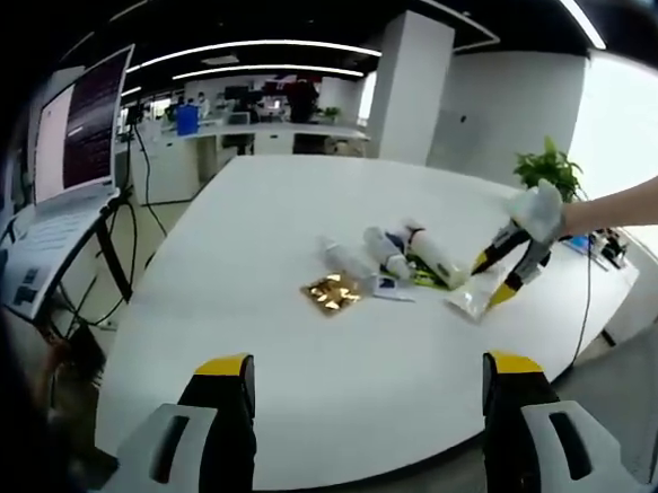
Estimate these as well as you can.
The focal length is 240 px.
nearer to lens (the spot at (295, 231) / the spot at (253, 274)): the spot at (253, 274)
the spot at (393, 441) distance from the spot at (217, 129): 10.4ft
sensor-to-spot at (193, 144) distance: 7.3ft
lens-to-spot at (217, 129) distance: 8.1ft
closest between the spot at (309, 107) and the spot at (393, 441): the spot at (393, 441)
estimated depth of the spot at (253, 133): 7.0ft
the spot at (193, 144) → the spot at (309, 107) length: 7.2ft
